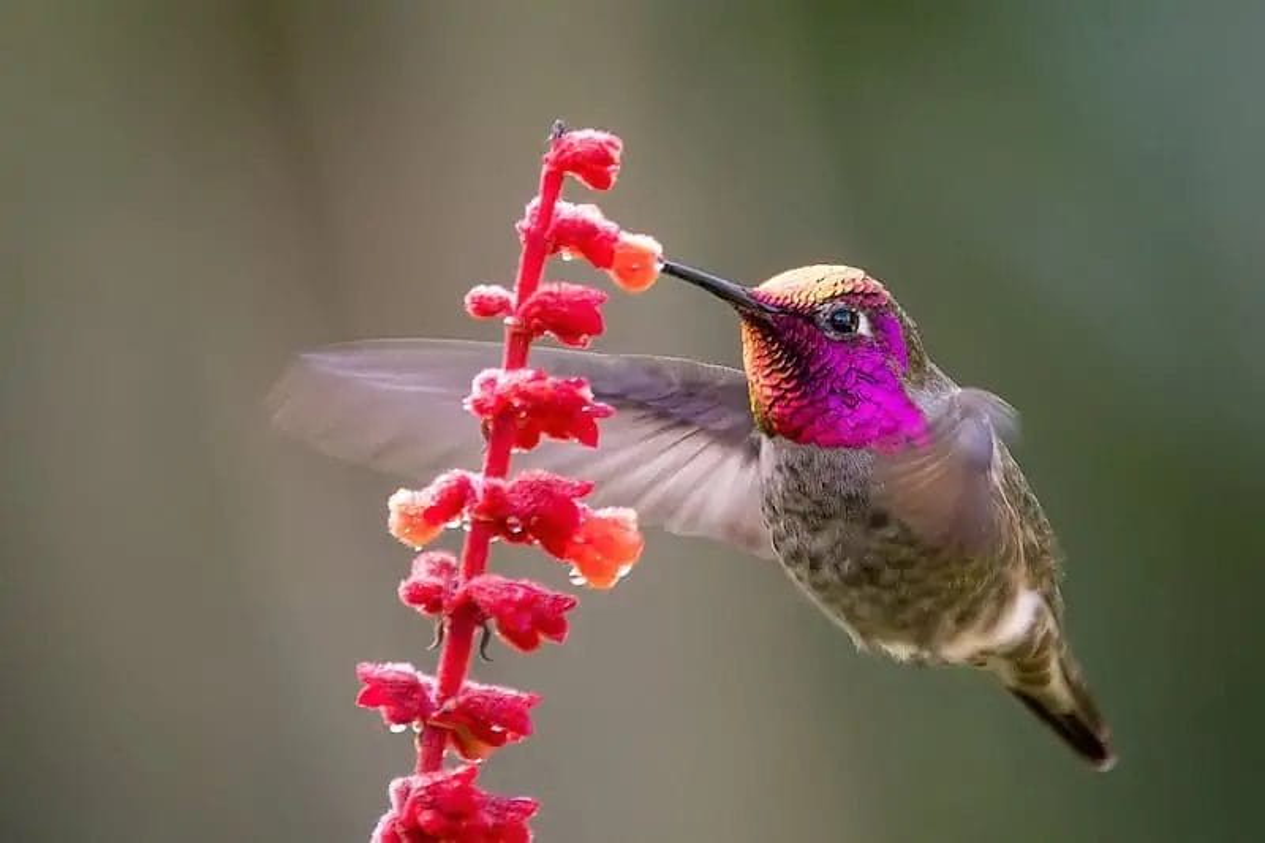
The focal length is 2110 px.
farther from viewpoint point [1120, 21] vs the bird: point [1120, 21]
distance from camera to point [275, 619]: 386 millimeters
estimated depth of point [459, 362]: 266 millimeters
